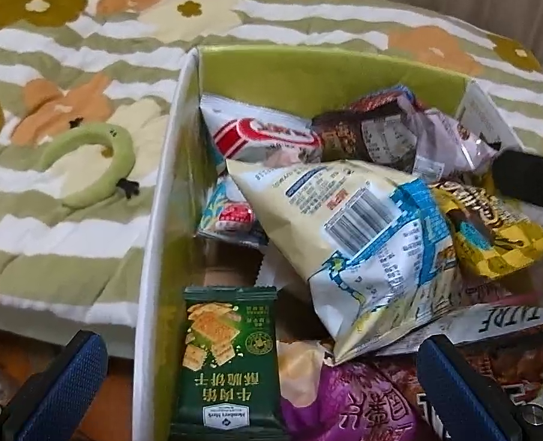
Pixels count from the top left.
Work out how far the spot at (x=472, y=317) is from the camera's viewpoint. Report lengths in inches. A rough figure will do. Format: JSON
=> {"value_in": 7}
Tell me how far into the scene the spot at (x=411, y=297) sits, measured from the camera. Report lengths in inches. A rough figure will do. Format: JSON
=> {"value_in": 6}
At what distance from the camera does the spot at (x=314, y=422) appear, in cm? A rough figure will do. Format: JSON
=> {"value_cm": 15}
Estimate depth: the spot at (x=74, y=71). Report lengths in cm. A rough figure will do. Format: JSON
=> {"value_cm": 70}
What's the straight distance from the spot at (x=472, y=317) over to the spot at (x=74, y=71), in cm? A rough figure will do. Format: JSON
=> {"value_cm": 85}
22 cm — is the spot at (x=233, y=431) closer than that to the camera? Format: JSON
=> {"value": true}
